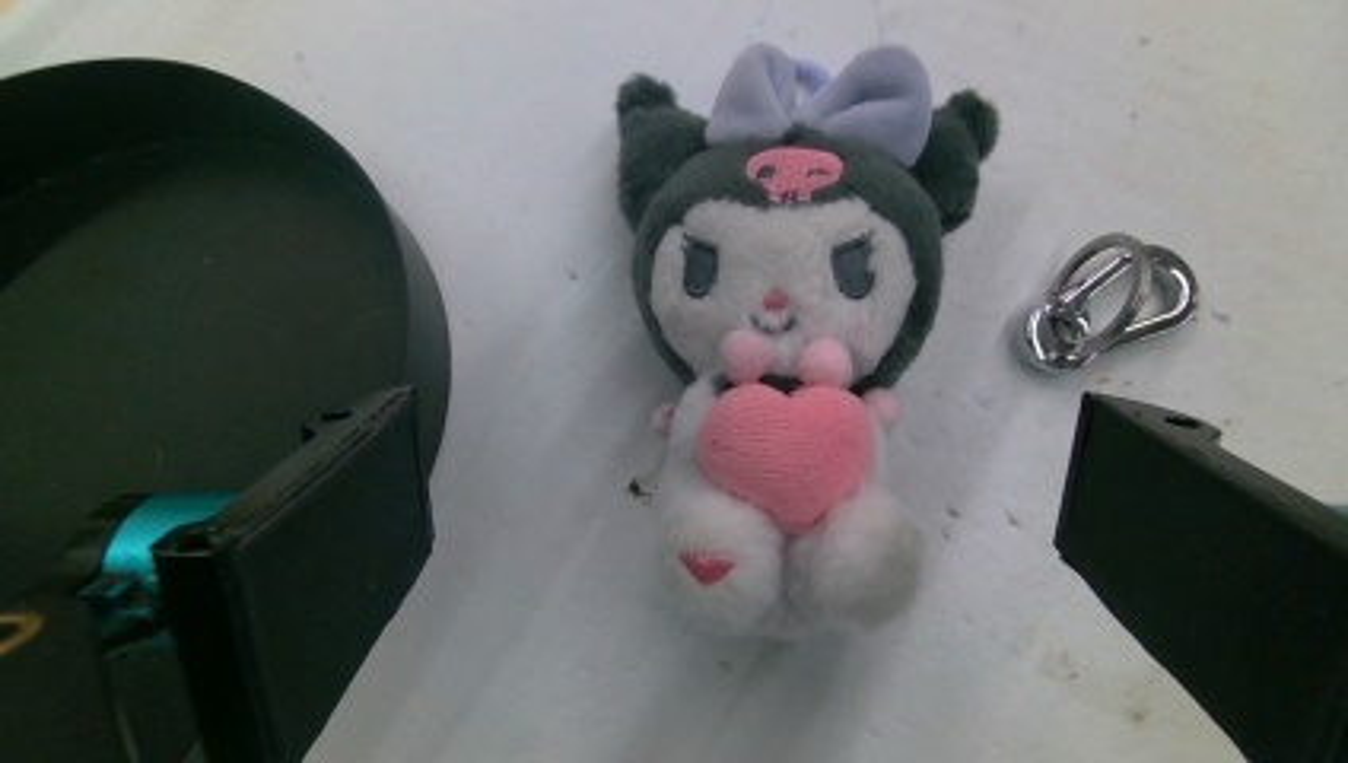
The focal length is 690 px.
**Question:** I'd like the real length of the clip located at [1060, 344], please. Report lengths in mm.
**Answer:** 45 mm

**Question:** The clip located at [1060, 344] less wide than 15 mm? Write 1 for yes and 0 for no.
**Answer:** 0

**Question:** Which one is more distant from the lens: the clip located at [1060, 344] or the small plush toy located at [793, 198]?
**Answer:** the clip

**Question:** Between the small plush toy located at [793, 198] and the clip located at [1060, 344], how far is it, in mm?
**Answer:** 85 mm

